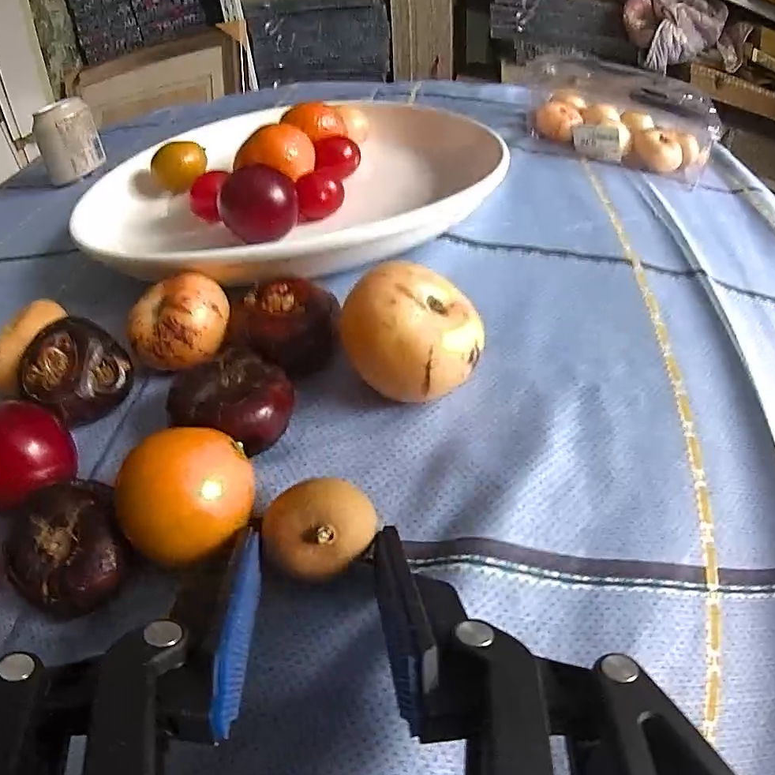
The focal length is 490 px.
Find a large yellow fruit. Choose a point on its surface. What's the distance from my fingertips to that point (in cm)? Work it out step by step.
Where the fingertips would meet: at (319, 557), depth ≈ 12.9 cm
Large yellow fruit: at (412, 330), depth ≈ 13.9 cm
Forward = object depth − fingertip depth = 13.9 − 12.9 = 1.0 cm
Right of the fingertips ≈ 2.7 cm
Down from the fingertips ≈ -6.4 cm
Straight-line distance = √(forward² + right² + down²) = √(1.0² + 2.7² + (-6.4)²) = 7.0 cm
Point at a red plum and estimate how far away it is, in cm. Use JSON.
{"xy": [21, 451], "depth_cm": 13.4}
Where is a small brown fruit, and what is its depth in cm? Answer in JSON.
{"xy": [318, 539], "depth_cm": 11.2}
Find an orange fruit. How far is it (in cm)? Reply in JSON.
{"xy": [185, 496], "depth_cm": 11.3}
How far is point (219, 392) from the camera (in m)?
0.15
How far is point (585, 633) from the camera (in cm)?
10.4
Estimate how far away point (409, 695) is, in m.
0.07
